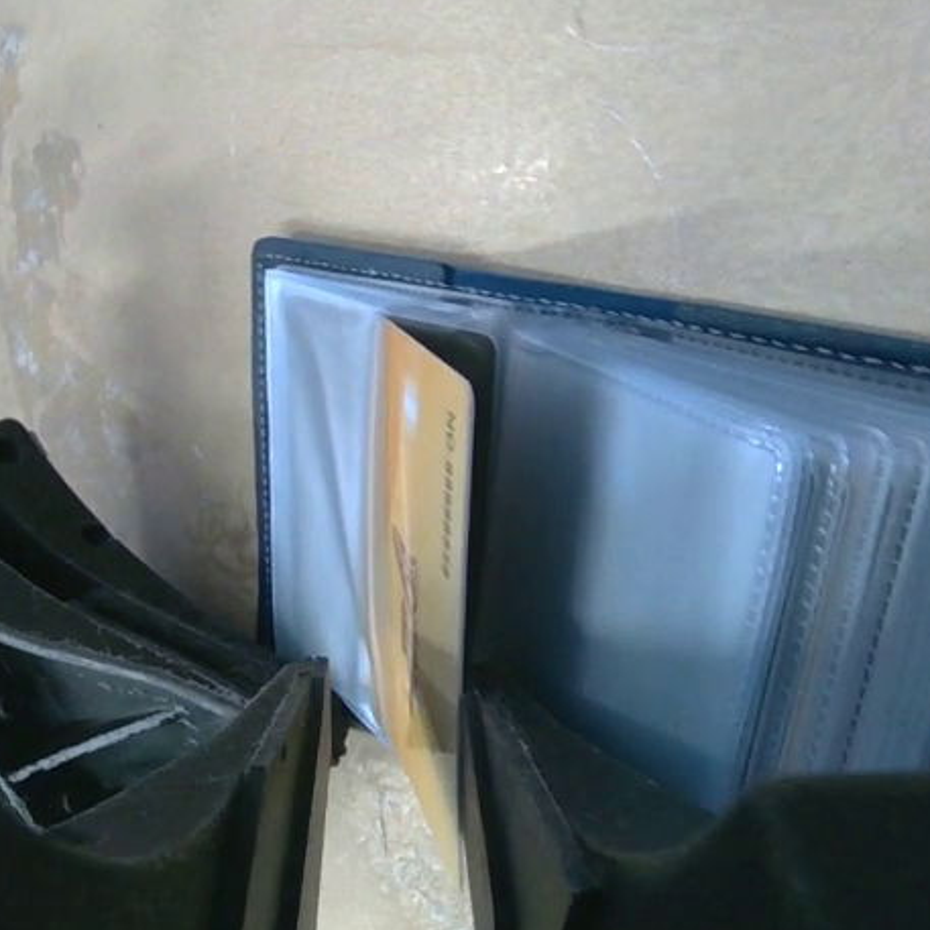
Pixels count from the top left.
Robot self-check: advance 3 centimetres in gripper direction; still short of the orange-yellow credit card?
no
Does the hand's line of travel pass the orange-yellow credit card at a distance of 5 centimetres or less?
yes
